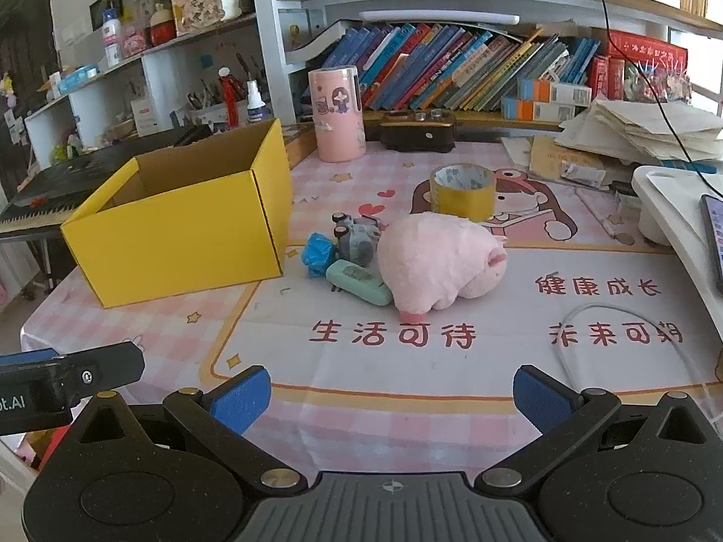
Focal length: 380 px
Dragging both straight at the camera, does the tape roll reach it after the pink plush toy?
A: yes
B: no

A: yes

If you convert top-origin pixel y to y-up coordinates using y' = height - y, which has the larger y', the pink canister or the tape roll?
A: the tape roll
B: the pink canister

B: the pink canister

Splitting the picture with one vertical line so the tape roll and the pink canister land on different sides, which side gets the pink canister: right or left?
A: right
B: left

B: left

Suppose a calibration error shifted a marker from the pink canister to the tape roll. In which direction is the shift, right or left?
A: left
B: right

B: right

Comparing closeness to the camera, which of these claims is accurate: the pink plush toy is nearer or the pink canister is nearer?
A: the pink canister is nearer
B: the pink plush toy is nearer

B: the pink plush toy is nearer

